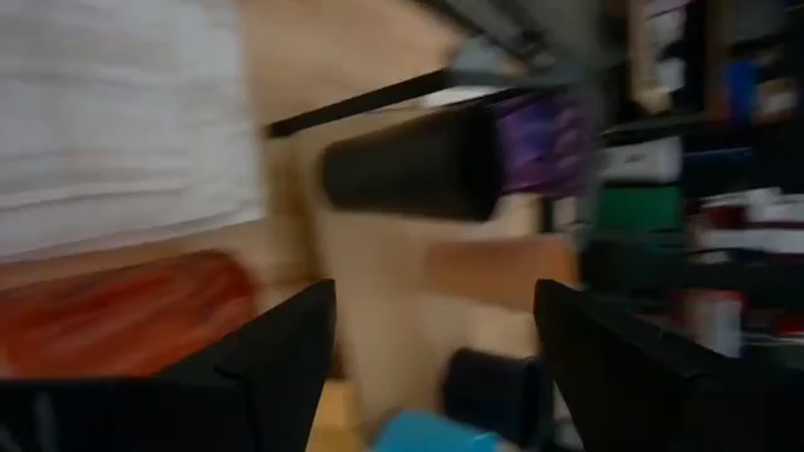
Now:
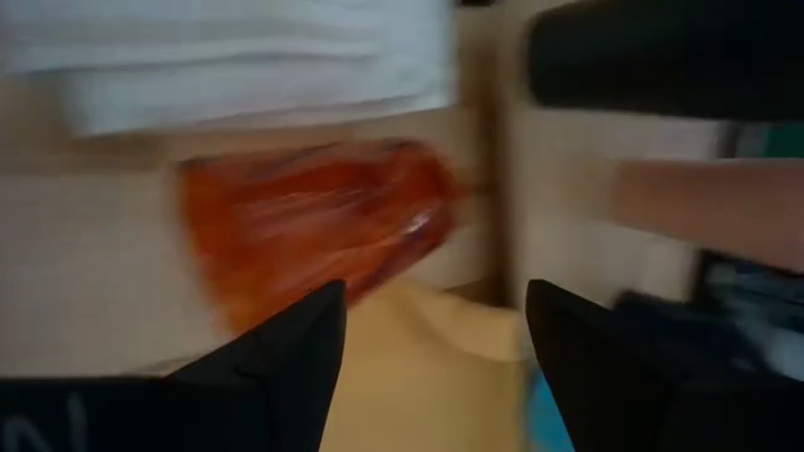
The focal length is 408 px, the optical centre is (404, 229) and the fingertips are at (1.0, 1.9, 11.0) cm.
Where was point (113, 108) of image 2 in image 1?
out of view
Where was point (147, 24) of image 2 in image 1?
out of view
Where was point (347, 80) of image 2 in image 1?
[161, 208]
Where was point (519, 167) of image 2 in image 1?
[331, 259]
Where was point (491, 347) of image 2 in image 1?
[331, 417]
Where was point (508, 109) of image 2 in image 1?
[315, 215]
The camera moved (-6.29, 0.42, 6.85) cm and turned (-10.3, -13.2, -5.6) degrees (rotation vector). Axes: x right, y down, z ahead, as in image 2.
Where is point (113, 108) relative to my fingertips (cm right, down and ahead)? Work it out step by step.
Match in image 1: out of view, so can't triangulate
Depth by eye ≈ 17.3 cm
Right of the camera ≈ -12.5 cm
Down from the camera ≈ -5.2 cm
From the fingertips = (right, down, depth) - fingertips = (-12.5, -5.2, 17.3) - (1.0, 1.9, 11.0) = (-13.5, -7.1, 6.3) cm
Between the fingers? no
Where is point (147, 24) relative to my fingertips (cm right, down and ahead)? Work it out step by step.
Match in image 1: out of view, so can't triangulate
Depth by eye ≈ 16.7 cm
Right of the camera ≈ -10.7 cm
Down from the camera ≈ -8.5 cm
From the fingertips = (right, down, depth) - fingertips = (-10.7, -8.5, 16.7) - (1.0, 1.9, 11.0) = (-11.7, -10.4, 5.7) cm
Between the fingers? no
